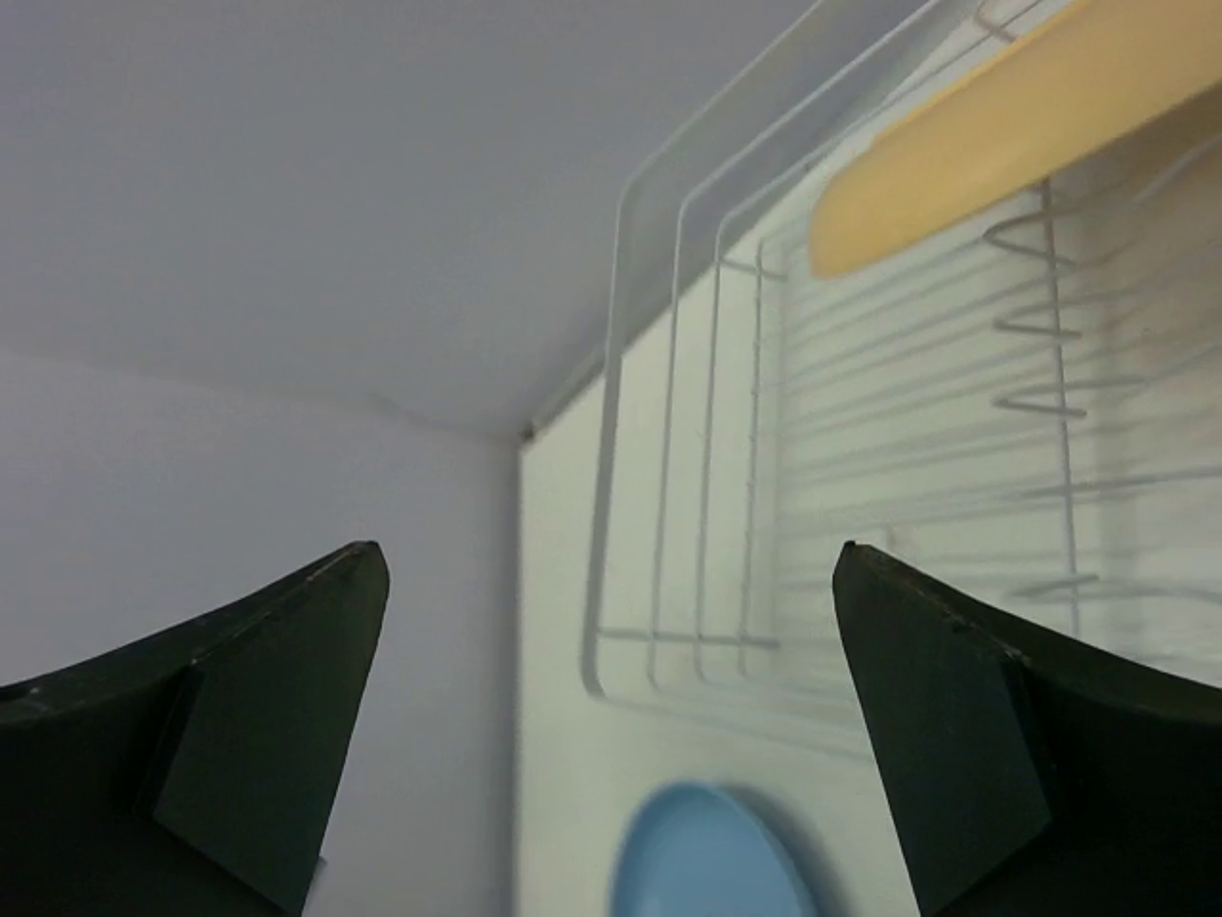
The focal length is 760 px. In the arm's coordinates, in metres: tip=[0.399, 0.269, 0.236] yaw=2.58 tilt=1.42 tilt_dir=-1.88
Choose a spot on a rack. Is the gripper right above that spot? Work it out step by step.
Rack: pixel (986, 405)
Spot straight below the gripper: (1187, 657)
Error right in the image ≈ -0.048 m
Error up in the image ≈ 0.118 m
Image right, in the arm's axes = (cos(yaw), sin(yaw)) = (cos(2.58), sin(2.58)) = (-0.846, 0.533)
Image up, in the arm's axes = (-sin(yaw), cos(yaw)) = (-0.533, -0.846)
Move = error right × image right + error up × image up = -0.048 × (-0.846, 0.533) + 0.118 × (-0.533, -0.846) = (-0.022, -0.125) m
Goal = tip + move = (0.399, 0.269) + (-0.022, -0.125) = (0.377, 0.144) m
Length of the move = √((-0.022)² + (-0.125)²) = 0.127 m
Lined up (within 0.02 m)? 0.127 ≥ 0.02, so no
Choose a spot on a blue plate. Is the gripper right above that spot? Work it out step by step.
Blue plate: pixel (697, 858)
Spot straight below the gripper: (1187, 657)
Error right in the image ≈ -0.266 m
Error up in the image ≈ -0.075 m
Image right, in the arm's axes = (cos(yaw), sin(yaw)) = (cos(2.58), sin(2.58)) = (-0.846, 0.533)
Image up, in the arm's axes = (-sin(yaw), cos(yaw)) = (-0.533, -0.846)
Move = error right × image right + error up × image up = -0.266 × (-0.846, 0.533) + (-0.075) × (-0.533, -0.846) = (0.265, -0.078) m
Goal = tip + move = (0.399, 0.269) + (0.265, -0.078) = (0.664, 0.191) m
Length of the move = √(0.265² + (-0.078)²) = 0.276 m
Lined up (within 0.02 m)? 0.276 ≥ 0.02, so no
